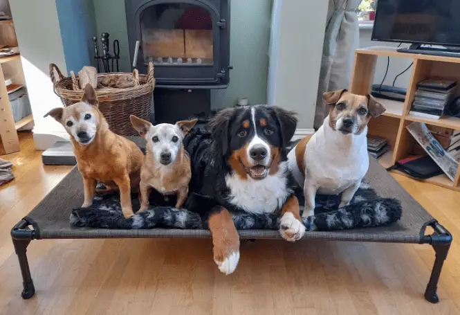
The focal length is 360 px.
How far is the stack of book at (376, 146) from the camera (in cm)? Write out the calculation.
Edges: (378, 136), (378, 158)
Actual size ≈ 16.8 cm
Apparent size = 158 − 136 = 22 px
Distance from the camera = focal length × actual size ÷ apparent size = 360 × 16.8 ÷ 22 = 274.9 cm
